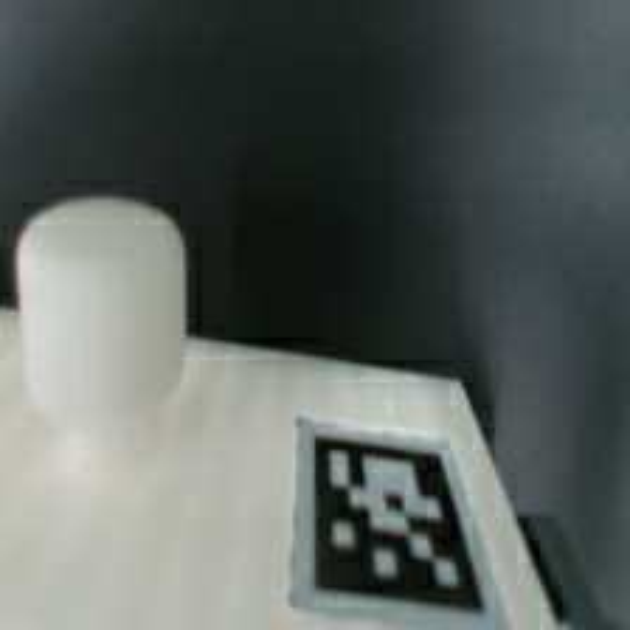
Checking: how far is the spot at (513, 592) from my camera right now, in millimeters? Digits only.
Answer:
54
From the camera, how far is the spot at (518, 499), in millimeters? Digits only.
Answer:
90
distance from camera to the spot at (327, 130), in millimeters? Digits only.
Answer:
76
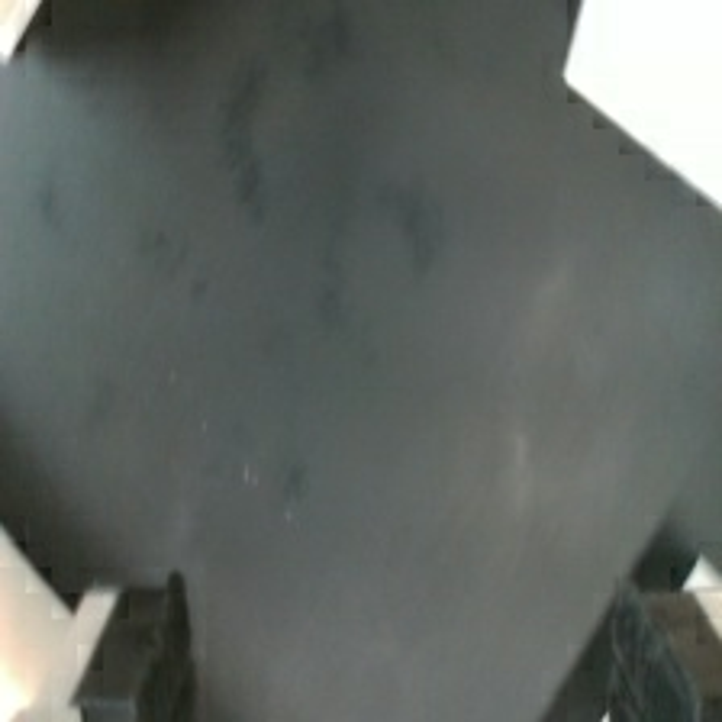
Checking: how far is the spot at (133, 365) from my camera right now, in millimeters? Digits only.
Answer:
153
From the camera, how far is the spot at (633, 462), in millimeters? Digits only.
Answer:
180
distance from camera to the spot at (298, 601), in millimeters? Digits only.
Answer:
170
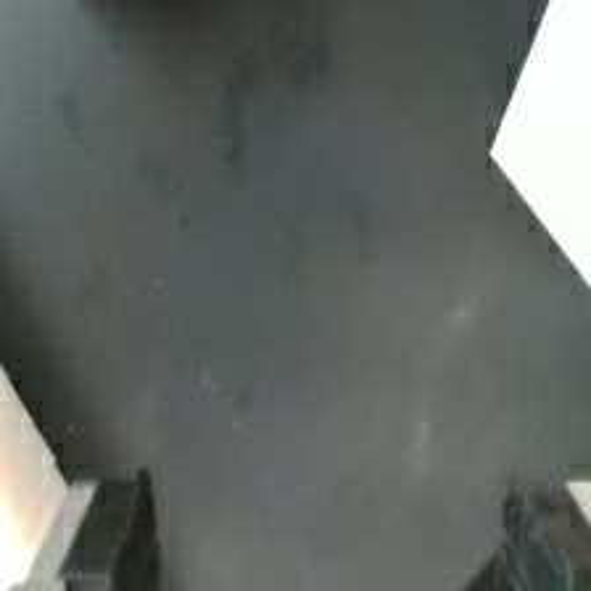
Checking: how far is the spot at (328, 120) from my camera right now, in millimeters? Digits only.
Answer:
153
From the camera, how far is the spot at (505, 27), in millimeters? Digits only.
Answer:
157
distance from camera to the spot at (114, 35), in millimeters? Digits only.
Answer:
139
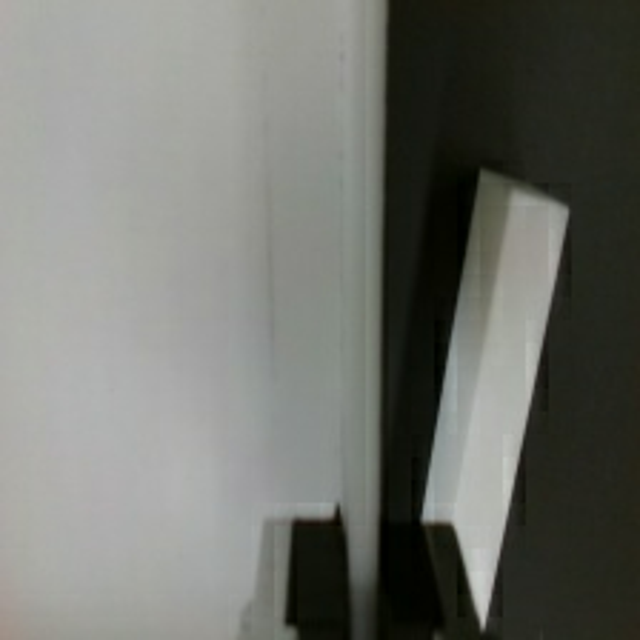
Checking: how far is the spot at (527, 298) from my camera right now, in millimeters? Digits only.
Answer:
157
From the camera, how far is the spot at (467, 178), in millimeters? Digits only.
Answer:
179
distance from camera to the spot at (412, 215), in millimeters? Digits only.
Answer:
181
